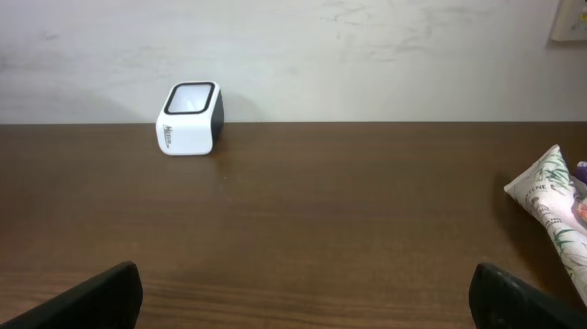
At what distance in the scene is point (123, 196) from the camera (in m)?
0.445

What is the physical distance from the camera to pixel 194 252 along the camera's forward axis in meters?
0.344

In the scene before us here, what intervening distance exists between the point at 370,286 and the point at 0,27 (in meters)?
0.783

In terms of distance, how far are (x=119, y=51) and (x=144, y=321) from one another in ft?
1.696

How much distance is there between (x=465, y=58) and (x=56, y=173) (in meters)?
0.685

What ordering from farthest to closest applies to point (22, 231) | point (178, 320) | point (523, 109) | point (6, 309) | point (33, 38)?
1. point (33, 38)
2. point (523, 109)
3. point (22, 231)
4. point (6, 309)
5. point (178, 320)

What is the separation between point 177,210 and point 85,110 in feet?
1.394

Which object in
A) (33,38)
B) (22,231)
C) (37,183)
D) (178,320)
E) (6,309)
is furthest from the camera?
(33,38)

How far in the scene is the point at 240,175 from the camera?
1.552 feet

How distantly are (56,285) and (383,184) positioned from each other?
1.234ft

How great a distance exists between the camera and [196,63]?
1.976 ft

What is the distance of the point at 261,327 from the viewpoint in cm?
26.6

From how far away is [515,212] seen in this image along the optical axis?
36.6cm

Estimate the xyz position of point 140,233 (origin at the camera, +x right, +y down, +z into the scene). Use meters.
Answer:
(-0.175, 0.078, 0.375)

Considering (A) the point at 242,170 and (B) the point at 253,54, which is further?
(B) the point at 253,54

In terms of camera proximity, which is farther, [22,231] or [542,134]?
[542,134]

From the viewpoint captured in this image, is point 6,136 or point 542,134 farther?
point 6,136

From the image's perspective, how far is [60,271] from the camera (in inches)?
13.11

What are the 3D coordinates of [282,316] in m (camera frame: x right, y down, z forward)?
(-0.009, 0.127, 0.273)

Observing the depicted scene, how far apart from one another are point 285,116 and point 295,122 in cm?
2.2

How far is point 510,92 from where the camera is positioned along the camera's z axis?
553 millimetres

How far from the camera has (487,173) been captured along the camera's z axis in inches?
17.18

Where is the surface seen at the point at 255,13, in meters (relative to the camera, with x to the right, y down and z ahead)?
(-0.063, -0.256, 0.549)
